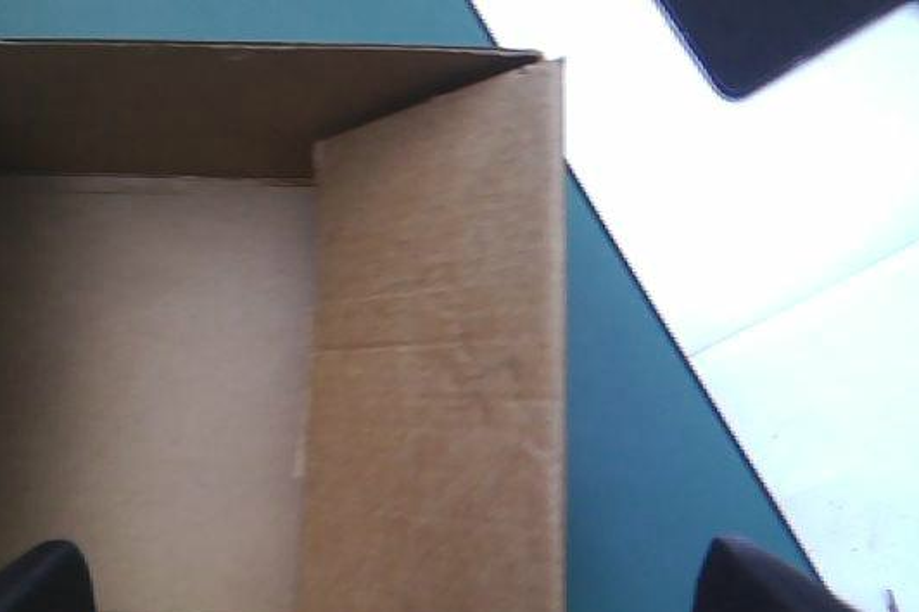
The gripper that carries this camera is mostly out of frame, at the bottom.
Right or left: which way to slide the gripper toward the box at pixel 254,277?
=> Left for the box at pixel 254,277.
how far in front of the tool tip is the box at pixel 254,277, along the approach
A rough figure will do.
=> Roughly 23 centimeters ahead of the tips.
